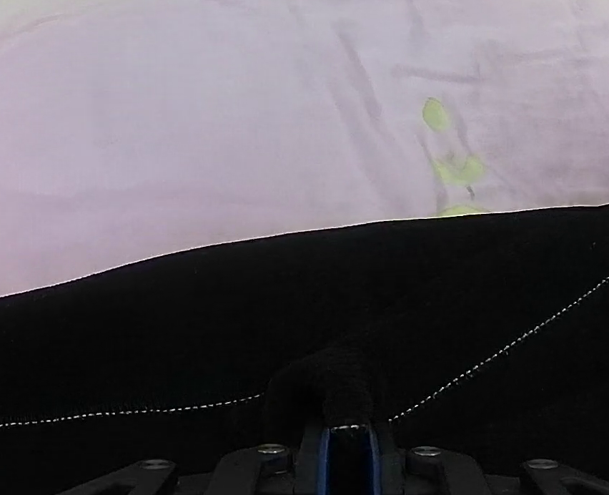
Measured from the camera, the farther of the bed at pixel x=136, y=75 and the pants at pixel x=422, y=311 is the bed.
The photo places the spot at x=310, y=295 at a depth of 17.6 cm.
Straight-line distance, the pants at pixel x=422, y=311 to the bed at pixel x=136, y=75: 21.3 cm.
Between the spot at x=265, y=264 and the spot at x=539, y=129, the nearer to the camera turns out to be the spot at x=265, y=264.
The z-distance from the camera to the spot at x=316, y=297 is 17.6 cm.
The spot at x=134, y=198 lies at roughly 23.3 cm from the camera.
